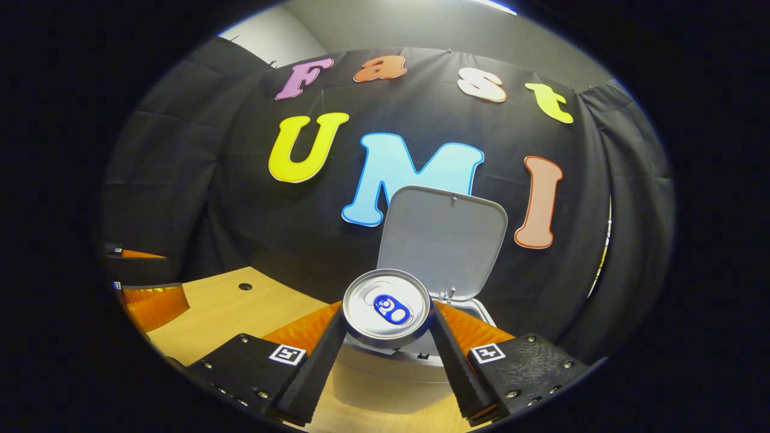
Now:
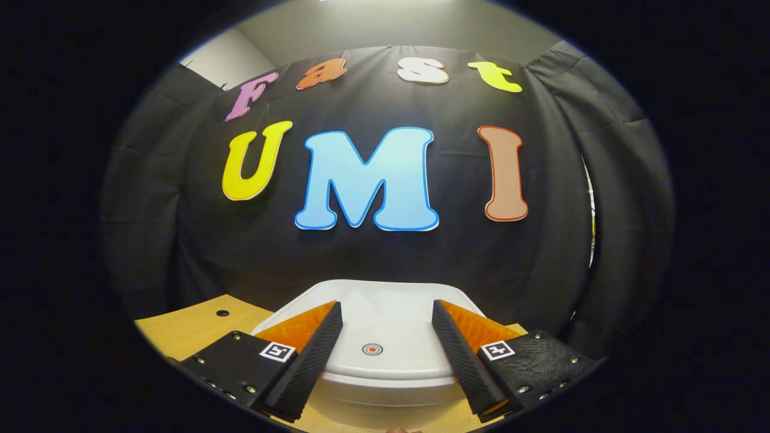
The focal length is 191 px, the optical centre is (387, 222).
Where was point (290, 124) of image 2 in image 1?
[346, 117]
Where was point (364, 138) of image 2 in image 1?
[419, 146]
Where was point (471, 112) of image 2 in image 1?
[522, 138]
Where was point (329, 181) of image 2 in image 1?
[381, 183]
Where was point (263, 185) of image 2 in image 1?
[313, 172]
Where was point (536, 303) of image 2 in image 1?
[534, 324]
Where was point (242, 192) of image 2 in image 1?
[290, 175]
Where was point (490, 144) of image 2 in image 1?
[533, 174]
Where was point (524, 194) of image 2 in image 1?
[553, 226]
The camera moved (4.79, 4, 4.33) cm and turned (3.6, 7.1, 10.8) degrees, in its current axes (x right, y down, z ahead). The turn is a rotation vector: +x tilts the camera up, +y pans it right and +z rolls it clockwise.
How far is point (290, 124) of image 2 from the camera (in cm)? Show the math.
Match in image 1: (346, 117)
Lens distortion: too large to triangulate
Estimated depth ≈ 48.8 cm
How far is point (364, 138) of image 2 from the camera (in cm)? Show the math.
Match in image 1: (419, 146)
Lens distortion: too large to triangulate
Estimated depth ≈ 45.8 cm
